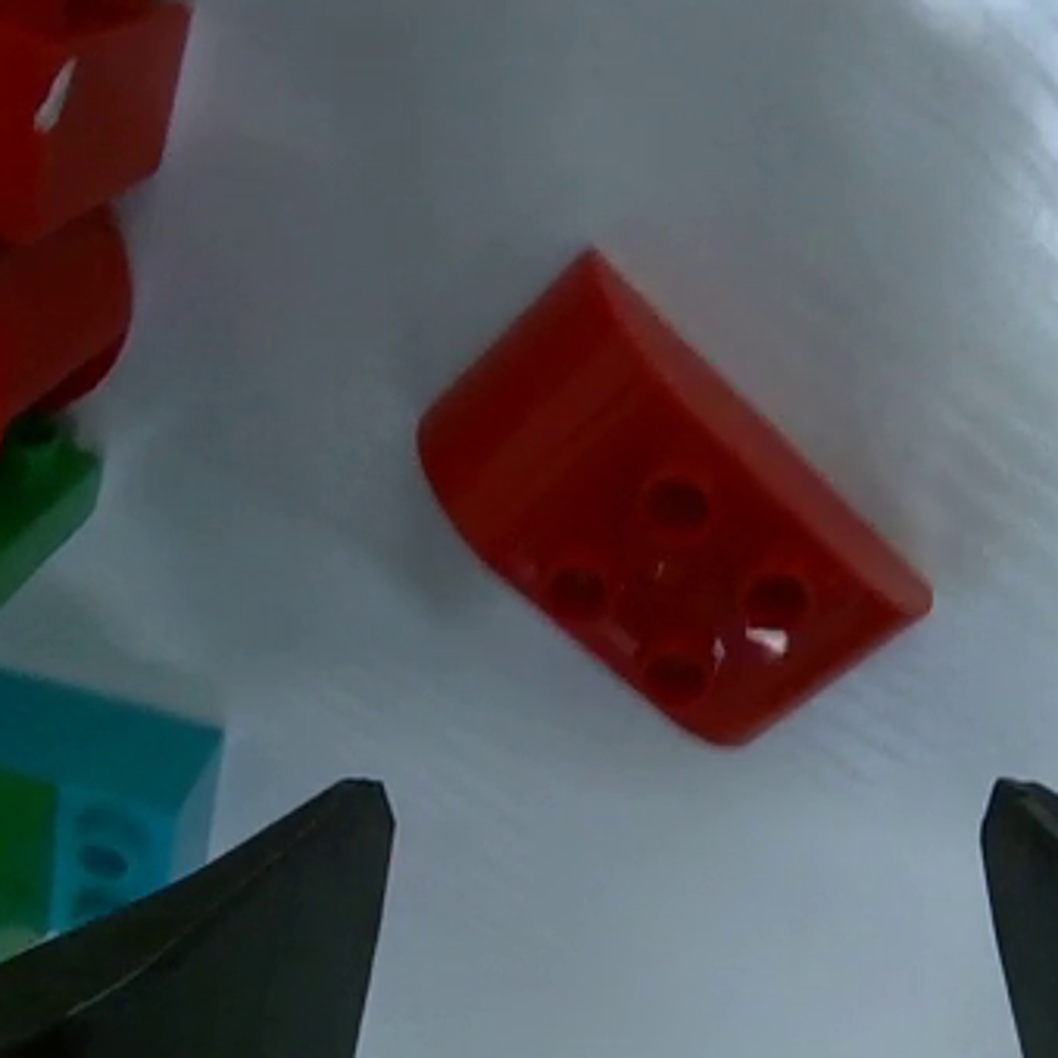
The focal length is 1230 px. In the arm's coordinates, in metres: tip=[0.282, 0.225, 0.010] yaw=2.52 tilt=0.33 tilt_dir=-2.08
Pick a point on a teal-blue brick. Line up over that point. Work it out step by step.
Teal-blue brick: at (132, 772)
Spot straight below the gripper: (687, 756)
Error right in the picture ≈ -0.077 m
Error up in the picture ≈ -0.008 m
Picture right, in the arm's axes = (cos(yaw), sin(yaw)) = (cos(2.52), sin(2.52)) = (-0.813, 0.582)
Picture up, in the arm's axes = (-sin(yaw), cos(yaw)) = (-0.582, -0.813)
Move = error right * picture right + error up * picture up = -0.077 * (-0.813, 0.582) + (-0.008) * (-0.582, -0.813) = (0.067, -0.038) m
Goal = tip + move = (0.282, 0.225) + (0.067, -0.038) = (0.349, 0.187) m
Distance to move = sqrt(0.067^2 + (-0.038)^2) = 0.077 m
Lined up already (within 0.02 m)? 0.077 >= 0.02, so no
